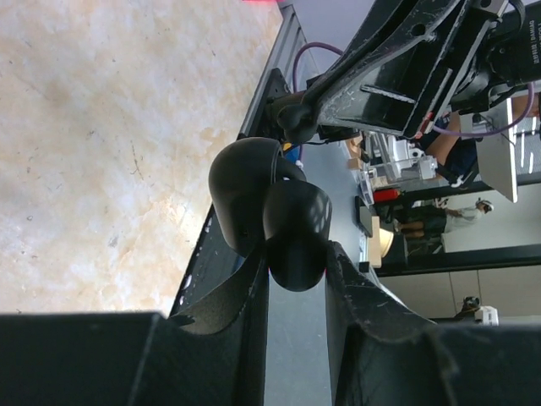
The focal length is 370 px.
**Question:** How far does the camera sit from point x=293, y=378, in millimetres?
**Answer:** ~479 millimetres

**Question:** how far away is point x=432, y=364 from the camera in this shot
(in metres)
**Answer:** ~0.040 metres

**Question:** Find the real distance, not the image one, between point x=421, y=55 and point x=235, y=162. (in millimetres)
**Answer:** ~166 millimetres

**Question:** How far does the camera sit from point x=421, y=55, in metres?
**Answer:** ~0.223 metres

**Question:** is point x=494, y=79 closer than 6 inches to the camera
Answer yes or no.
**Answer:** no

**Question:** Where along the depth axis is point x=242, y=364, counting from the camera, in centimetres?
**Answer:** ~6.7 centimetres

